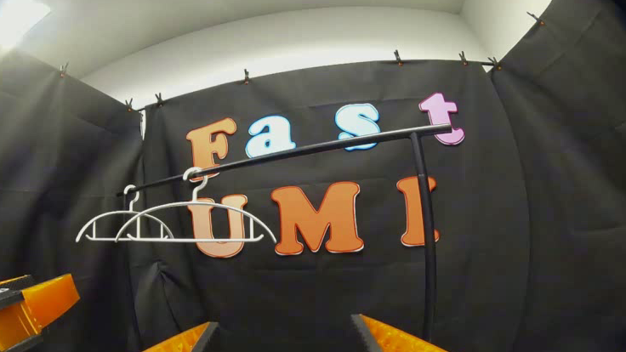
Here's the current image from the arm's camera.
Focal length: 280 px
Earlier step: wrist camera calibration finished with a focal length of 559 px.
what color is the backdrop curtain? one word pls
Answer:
Black
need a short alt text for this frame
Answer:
White hangers on a clothes rack
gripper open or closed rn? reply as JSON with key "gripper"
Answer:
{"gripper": "open"}
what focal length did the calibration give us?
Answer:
559 px
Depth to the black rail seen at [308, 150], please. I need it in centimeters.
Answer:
Depth: 52.9 cm.
